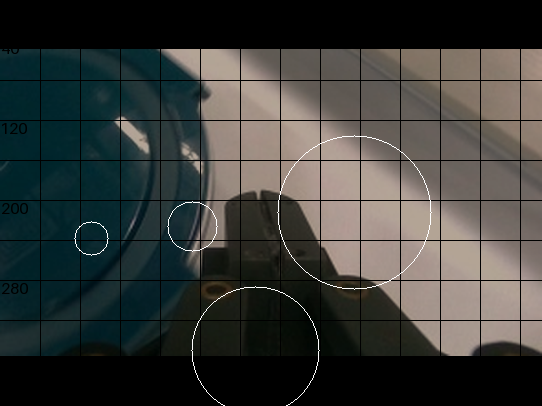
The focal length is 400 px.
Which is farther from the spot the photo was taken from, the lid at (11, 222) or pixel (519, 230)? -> pixel (519, 230)
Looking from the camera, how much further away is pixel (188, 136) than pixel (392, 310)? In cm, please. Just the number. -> 5.8
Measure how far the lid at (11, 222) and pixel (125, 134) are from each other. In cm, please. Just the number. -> 4.3
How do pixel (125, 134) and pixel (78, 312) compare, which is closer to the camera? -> pixel (78, 312)
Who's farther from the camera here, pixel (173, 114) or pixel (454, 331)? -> pixel (454, 331)
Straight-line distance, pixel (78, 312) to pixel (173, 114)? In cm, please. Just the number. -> 6.9
